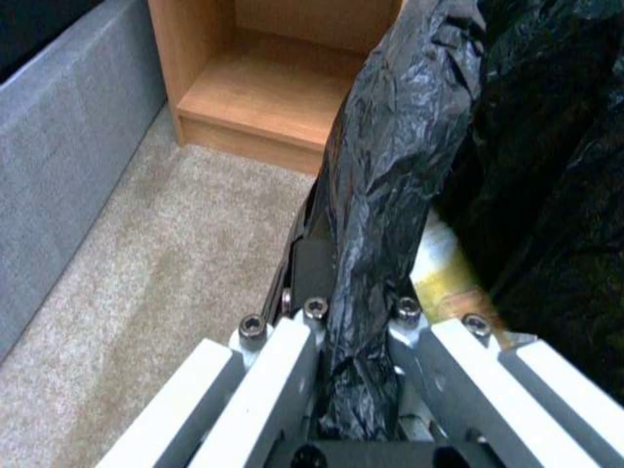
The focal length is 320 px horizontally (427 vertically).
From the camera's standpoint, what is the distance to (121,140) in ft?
1.86

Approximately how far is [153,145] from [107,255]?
0.21m

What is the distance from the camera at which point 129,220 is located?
0.54 m

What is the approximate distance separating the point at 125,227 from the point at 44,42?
0.22 meters

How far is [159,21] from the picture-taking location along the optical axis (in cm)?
51.4

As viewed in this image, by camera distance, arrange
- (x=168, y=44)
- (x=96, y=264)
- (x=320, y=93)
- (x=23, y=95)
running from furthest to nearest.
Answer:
(x=320, y=93) → (x=168, y=44) → (x=96, y=264) → (x=23, y=95)

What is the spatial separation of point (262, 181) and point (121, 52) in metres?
0.29

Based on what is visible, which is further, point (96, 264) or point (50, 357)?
point (96, 264)

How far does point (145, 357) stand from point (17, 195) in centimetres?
21.3

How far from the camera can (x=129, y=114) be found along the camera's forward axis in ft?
1.92

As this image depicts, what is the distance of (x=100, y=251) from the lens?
49.9 cm

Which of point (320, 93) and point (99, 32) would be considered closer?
point (99, 32)

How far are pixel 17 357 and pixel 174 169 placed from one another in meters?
0.32

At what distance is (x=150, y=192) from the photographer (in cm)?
57.5

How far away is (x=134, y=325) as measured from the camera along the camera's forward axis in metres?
0.44

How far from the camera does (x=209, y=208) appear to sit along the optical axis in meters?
0.57

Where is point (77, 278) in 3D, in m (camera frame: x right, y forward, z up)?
(-0.349, 0.471, -0.052)

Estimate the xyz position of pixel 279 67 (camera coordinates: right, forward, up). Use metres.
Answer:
(-0.069, 0.701, 0.273)

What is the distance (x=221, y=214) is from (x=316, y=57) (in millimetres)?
371

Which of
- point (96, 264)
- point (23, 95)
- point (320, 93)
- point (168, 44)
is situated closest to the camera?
point (23, 95)

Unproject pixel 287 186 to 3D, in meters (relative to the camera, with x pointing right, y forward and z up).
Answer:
(-0.045, 0.615, 0.066)

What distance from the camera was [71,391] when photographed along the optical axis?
1.281ft
